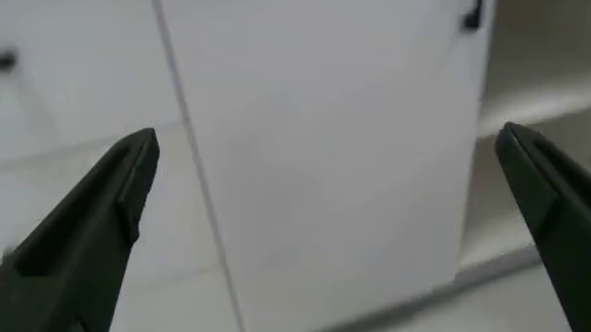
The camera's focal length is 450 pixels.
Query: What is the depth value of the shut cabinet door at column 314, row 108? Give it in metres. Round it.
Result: 0.55 metres.
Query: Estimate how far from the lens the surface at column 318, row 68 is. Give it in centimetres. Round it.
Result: 52 centimetres.
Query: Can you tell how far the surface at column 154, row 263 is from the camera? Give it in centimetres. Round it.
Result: 59 centimetres.
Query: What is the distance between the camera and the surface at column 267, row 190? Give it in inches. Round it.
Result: 23 inches.
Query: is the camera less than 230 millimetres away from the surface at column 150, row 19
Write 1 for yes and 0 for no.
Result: 0
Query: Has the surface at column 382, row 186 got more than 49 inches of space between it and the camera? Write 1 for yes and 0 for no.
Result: 0
